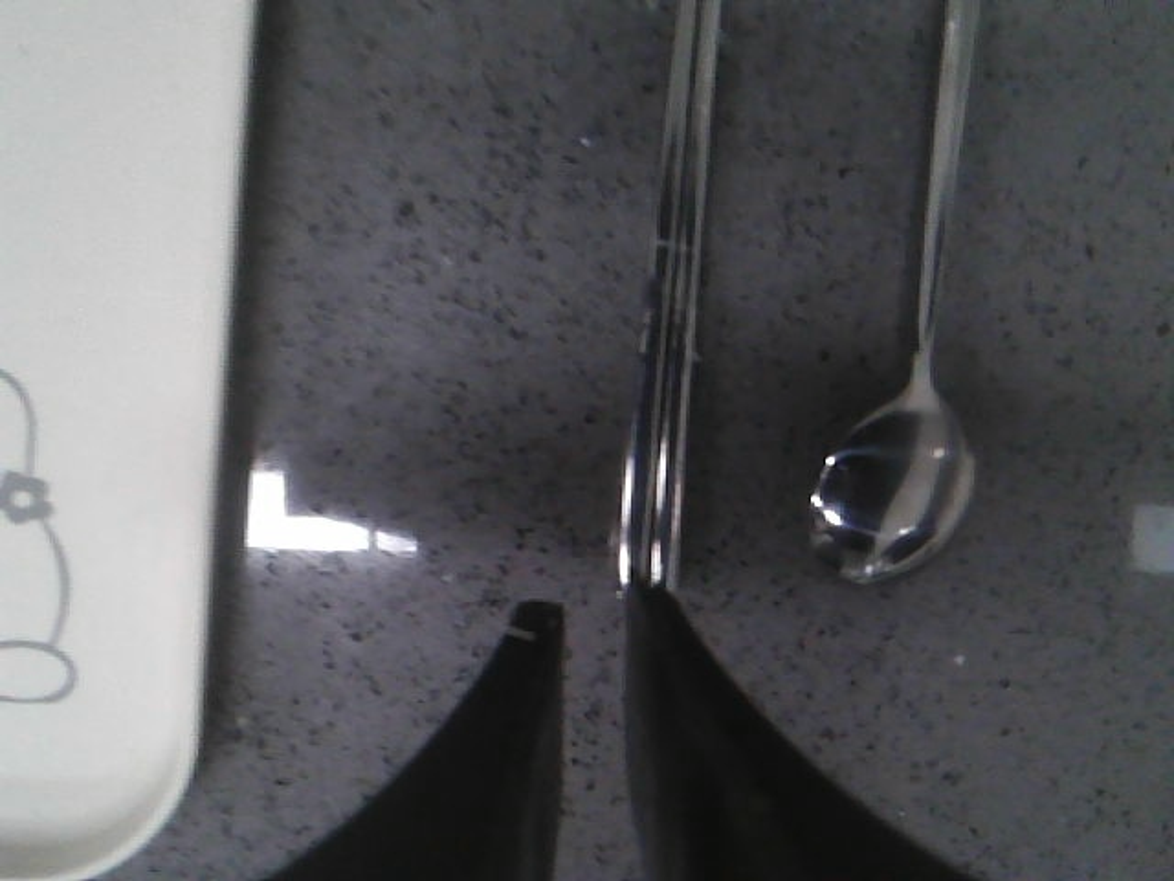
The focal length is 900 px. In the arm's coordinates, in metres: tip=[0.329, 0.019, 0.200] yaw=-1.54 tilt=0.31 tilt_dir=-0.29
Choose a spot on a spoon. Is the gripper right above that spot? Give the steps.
Spoon: pixel (890, 496)
Going straight down, the gripper lands at: (562, 535)
Offset right in the picture ~ 0.076 m
Offset up in the picture ~ 0.007 m
Picture right, in the arm's axes = (cos(yaw), sin(yaw)) = (cos(-1.54), sin(-1.54)) = (0.031, -1.000)
Picture up, in the arm's axes = (-sin(yaw), cos(yaw)) = (1.000, 0.031)
Move = offset right * picture right + offset up * picture up = 0.076 * (0.031, -1.000) + 0.007 * (1.000, 0.031) = (0.009, -0.076) m
Goal = tip + move = (0.329, 0.019) + (0.009, -0.076) = (0.338, -0.057) m
Length of the move = sqrt(0.009**2 + (-0.076)**2) = 0.077 m
Lined up (within 0.02 m)? 0.077 >= 0.02, so no
